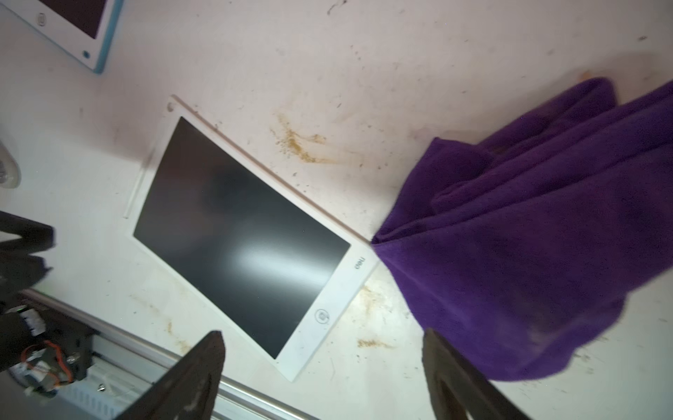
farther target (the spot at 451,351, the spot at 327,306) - The spot at 327,306.
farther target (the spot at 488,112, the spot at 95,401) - The spot at 95,401.
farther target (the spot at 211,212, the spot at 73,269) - The spot at 73,269.
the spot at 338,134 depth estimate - 8.2 inches.
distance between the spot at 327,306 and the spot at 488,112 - 8.1 inches.
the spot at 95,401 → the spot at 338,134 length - 17.3 inches.
